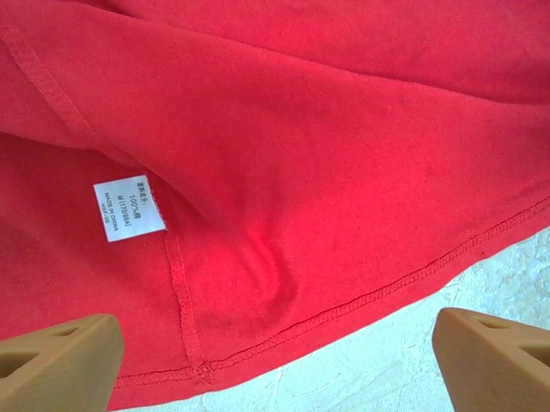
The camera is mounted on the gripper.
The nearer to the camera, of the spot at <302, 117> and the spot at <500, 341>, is the spot at <500, 341>.
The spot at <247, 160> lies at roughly 187 millimeters from the camera.
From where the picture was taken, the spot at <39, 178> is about 167 millimeters away.
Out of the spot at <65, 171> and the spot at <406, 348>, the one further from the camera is the spot at <406, 348>.
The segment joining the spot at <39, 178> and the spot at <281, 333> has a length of 154 millimeters.
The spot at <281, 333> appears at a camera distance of 196 millimeters.
